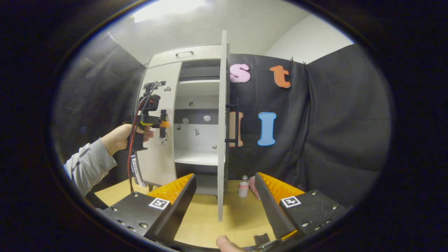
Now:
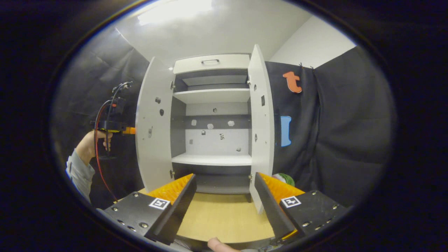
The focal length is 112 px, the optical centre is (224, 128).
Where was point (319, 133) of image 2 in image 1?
[308, 132]
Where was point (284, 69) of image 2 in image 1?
[272, 63]
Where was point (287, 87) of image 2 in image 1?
[273, 82]
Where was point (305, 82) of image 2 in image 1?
[294, 77]
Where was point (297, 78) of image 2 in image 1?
[286, 72]
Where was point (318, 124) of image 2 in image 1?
[308, 122]
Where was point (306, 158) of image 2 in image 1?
[293, 160]
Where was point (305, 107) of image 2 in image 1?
[293, 104]
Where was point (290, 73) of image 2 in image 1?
[278, 67]
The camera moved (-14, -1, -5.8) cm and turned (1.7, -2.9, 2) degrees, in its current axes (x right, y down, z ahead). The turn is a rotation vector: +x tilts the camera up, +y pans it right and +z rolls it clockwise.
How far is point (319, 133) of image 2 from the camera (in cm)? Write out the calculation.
In image 1: (308, 132)
Lens distortion: too large to triangulate
Depth ≈ 79.5 cm
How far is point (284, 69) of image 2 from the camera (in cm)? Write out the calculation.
In image 1: (272, 63)
Lens distortion: too large to triangulate
Depth ≈ 88.3 cm
